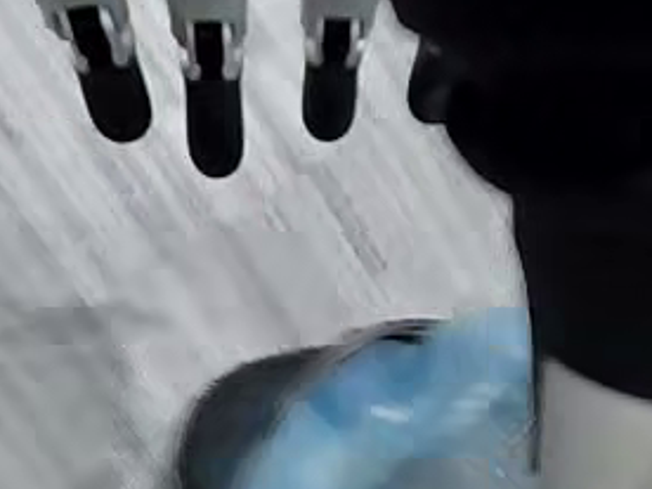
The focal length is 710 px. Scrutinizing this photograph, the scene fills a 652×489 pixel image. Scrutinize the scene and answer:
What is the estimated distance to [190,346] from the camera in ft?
1.928

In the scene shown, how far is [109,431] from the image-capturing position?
1.805ft

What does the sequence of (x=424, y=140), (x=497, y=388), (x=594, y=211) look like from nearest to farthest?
(x=594, y=211) < (x=497, y=388) < (x=424, y=140)

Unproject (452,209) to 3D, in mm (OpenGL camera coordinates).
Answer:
(126, 35, -726)

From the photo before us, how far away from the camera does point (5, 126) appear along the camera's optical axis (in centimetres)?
54.5

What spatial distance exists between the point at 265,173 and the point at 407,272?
0.556 feet

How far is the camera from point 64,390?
0.538 metres

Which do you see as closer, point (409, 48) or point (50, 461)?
point (50, 461)

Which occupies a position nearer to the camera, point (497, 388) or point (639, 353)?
point (639, 353)

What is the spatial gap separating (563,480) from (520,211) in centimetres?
2.9

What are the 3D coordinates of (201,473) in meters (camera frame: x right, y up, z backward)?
(-0.096, -0.177, -0.536)

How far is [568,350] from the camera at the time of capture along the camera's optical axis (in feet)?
0.211

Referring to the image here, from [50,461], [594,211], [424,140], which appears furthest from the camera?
[424,140]

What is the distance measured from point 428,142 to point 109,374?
1.248 feet

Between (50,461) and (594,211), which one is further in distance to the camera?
(50,461)

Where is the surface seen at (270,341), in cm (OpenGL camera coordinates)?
(-5.0, -8.5, -62.0)

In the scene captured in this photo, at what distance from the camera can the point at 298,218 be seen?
25.49 inches

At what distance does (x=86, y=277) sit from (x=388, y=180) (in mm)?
300

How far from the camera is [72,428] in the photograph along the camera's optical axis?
0.537 metres

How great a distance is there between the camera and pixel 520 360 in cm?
34.2

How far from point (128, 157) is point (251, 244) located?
5.02 inches

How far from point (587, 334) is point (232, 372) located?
0.551 metres

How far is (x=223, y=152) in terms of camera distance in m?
0.181
